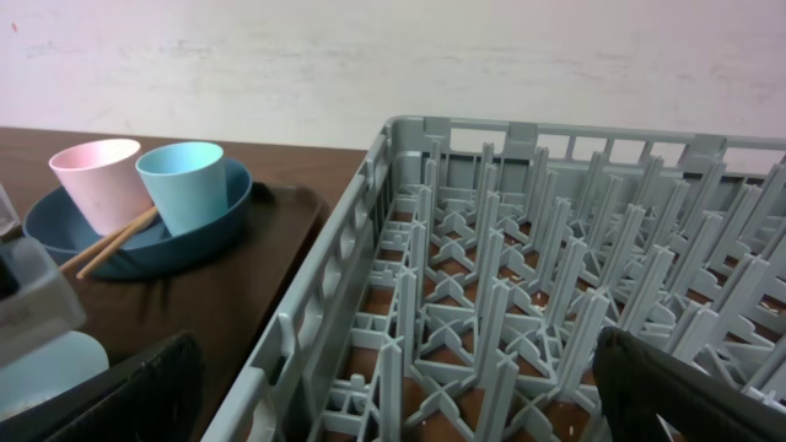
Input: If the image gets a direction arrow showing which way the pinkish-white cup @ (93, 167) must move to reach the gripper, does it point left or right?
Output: right
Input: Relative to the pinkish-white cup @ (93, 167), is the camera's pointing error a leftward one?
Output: no
